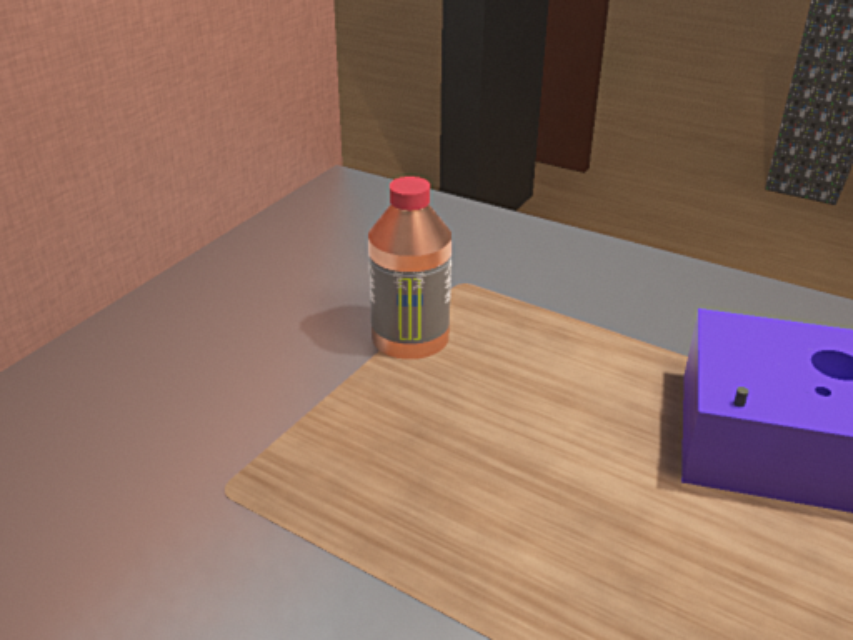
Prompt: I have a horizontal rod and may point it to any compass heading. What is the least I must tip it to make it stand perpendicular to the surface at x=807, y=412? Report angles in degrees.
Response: 90

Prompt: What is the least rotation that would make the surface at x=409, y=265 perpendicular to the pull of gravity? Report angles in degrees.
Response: 90

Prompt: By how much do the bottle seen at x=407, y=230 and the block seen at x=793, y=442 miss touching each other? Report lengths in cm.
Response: 18.8

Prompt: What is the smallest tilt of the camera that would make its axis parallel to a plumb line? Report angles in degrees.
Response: 56

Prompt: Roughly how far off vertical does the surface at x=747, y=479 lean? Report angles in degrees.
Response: 0

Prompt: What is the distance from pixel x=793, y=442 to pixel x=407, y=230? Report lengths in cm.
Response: 29.9

